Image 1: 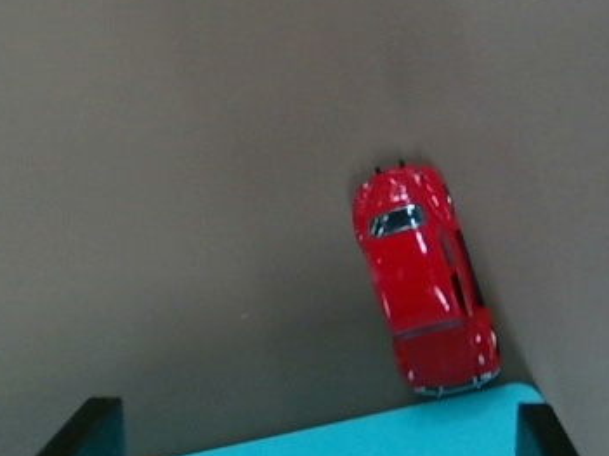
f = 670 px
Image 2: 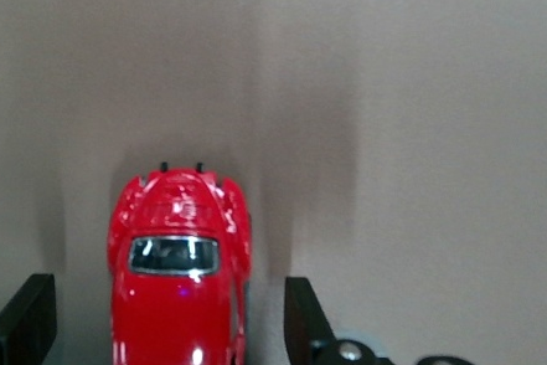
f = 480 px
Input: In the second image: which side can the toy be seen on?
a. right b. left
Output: b
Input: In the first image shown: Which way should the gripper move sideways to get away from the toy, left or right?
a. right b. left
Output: b
